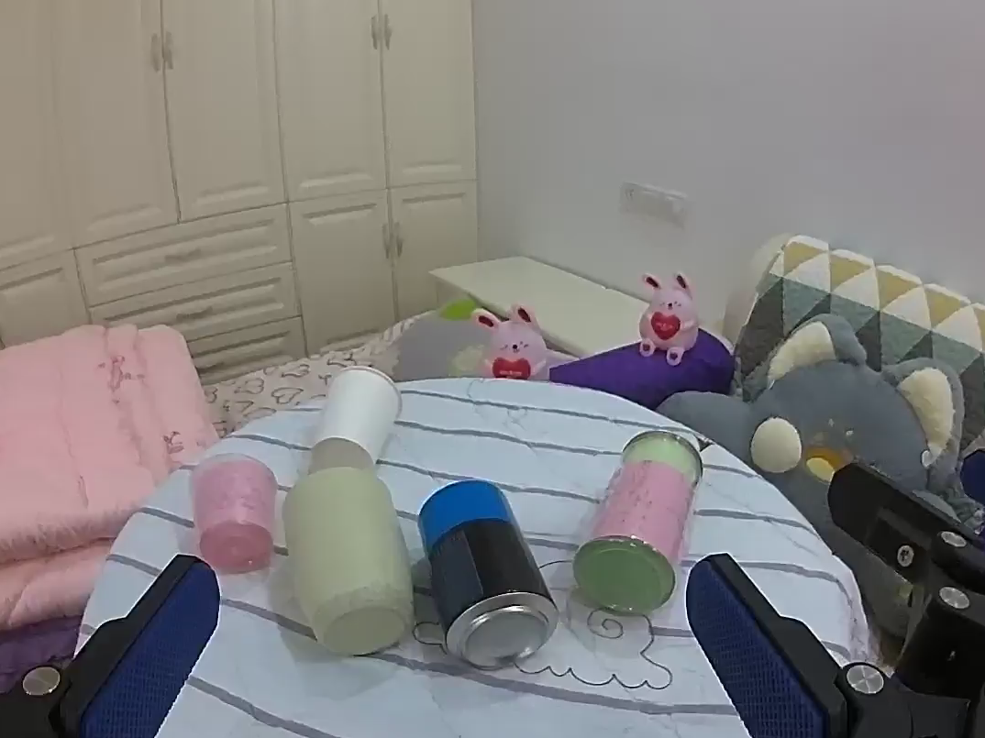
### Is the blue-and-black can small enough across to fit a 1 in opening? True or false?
false

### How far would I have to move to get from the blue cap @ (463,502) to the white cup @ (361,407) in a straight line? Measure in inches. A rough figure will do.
about 6 in

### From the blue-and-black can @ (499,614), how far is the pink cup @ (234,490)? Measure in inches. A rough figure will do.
about 8 in

